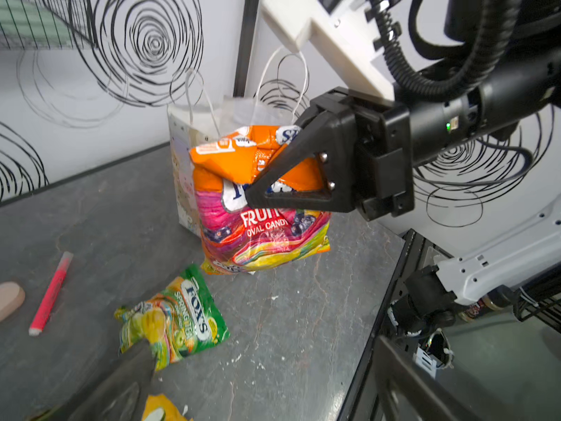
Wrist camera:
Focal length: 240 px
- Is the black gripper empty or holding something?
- The black gripper is holding a colorful packet.
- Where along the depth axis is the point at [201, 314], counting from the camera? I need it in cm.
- 38.6cm
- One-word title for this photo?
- Grasping
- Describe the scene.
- A black robot gripper holds a colorful candy packet above a dark grey table, in front of a pale bag with white handles. A green and yellow packet and a pinkish-red marker-like stick lie on the table. The white walls behind are decorated with black scribbled circles.
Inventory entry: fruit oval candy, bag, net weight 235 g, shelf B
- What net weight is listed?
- 235 g
